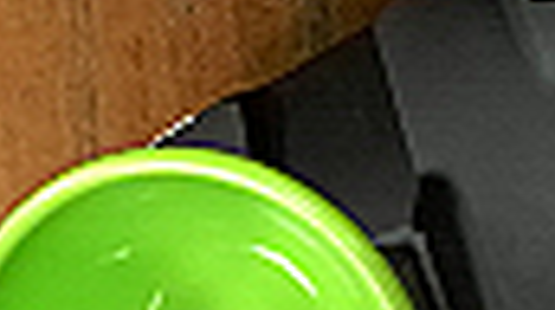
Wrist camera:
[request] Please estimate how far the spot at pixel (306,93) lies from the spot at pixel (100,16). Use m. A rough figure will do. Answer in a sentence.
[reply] The distance is about 0.73 m.
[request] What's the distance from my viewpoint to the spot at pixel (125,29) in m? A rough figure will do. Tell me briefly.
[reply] Depth: 1.20 m.
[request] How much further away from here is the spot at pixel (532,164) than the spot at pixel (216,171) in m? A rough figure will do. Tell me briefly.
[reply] Estimated 0.30 m.
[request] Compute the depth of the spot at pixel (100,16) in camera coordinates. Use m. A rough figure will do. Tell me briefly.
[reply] 1.24 m from the camera.
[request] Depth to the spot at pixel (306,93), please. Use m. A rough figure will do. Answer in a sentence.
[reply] Its depth is about 0.67 m.
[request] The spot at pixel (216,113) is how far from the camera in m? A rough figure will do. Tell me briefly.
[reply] Roughly 0.71 m.
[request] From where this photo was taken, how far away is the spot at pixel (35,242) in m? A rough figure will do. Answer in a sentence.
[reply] I'd say 0.16 m.
